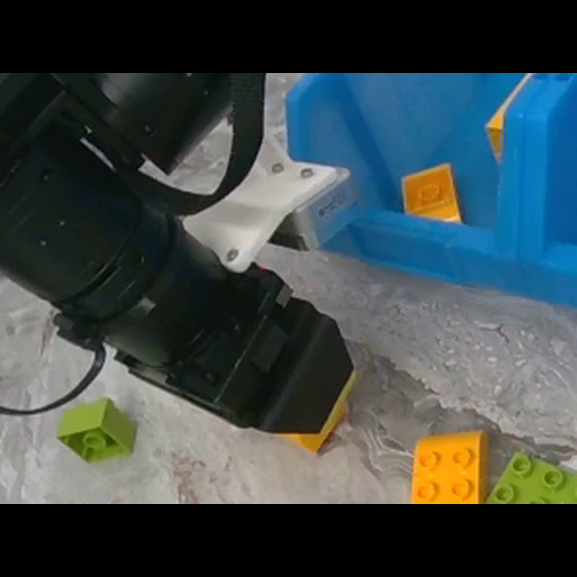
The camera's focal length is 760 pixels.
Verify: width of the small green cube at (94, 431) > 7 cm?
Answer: No
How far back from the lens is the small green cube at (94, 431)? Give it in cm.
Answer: Around 44.0 cm.
